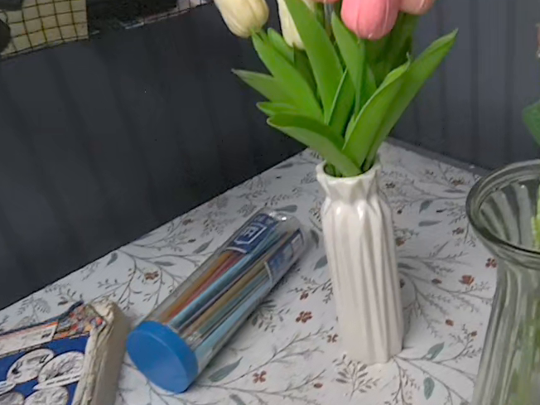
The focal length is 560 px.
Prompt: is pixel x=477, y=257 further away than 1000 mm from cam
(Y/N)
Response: N

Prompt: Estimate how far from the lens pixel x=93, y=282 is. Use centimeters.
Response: 71.1 cm

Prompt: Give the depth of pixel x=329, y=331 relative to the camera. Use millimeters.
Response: 554 mm

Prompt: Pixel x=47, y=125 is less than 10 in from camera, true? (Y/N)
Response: N

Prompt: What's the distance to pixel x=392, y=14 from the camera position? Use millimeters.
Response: 325 mm

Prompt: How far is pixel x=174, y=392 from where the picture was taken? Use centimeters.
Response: 53.4 cm

